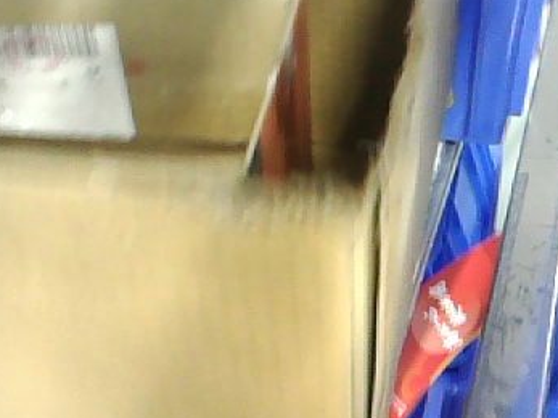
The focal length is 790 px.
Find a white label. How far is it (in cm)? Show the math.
Position in the image: (29, 77)
Opposite edges: (32, 24), (32, 137)
Size in pixels = 137 − 24 = 113 px
Real size ≈ 5.9 cm
Distance = focal length × real size / size in pixels = 790 × 5.9 / 113 = 41.2 cm
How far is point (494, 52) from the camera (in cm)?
52.3
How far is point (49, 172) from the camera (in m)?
0.229
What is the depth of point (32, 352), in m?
0.287
